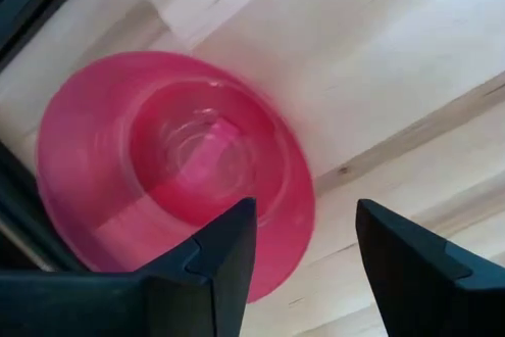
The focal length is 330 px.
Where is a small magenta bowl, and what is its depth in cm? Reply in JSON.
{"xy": [171, 163], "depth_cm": 18.1}
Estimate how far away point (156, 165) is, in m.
0.183
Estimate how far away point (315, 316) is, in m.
0.209
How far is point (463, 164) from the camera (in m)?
0.160
